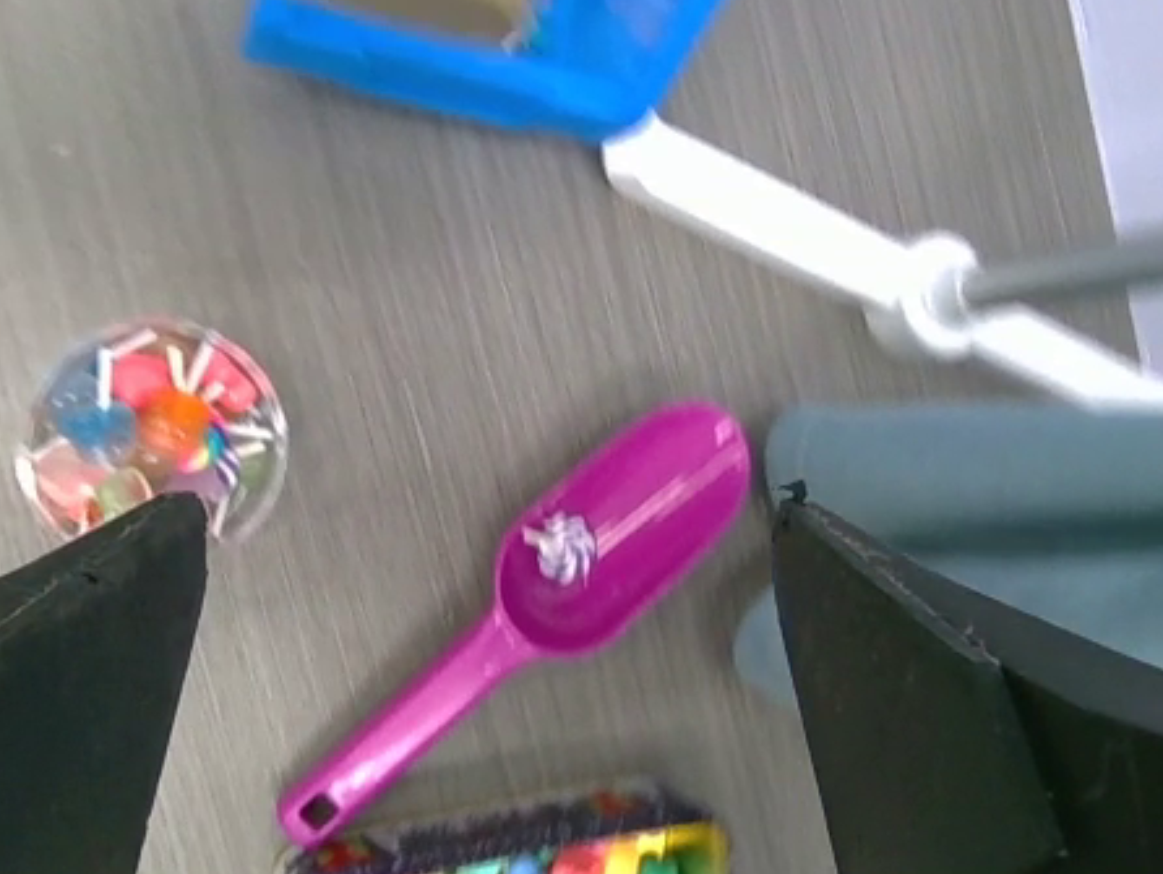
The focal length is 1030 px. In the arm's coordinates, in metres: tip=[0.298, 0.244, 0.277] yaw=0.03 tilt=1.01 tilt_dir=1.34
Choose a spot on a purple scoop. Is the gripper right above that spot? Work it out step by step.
Purple scoop: at (580, 562)
Going straight down, the gripper lands at: (240, 504)
Offset right in the picture ≈ 0.137 m
Offset up in the picture ≈ -0.024 m
Picture right, in the arm's axes = (cos(yaw), sin(yaw)) = (cos(0.03), sin(0.03)) = (1.000, 0.030)
Picture up, in the arm's axes = (-sin(yaw), cos(yaw)) = (-0.030, 1.000)
Move = offset right × picture right + offset up × picture up = 0.137 × (1.000, 0.030) + (-0.024) × (-0.030, 1.000) = (0.138, -0.020) m
New position = tip + move = (0.298, 0.244) + (0.138, -0.020) = (0.436, 0.224) m
Distance to move = √(0.138² + (-0.020)²) = 0.139 m
Lined up (within 0.02 m)? 0.139 ≥ 0.02, so no
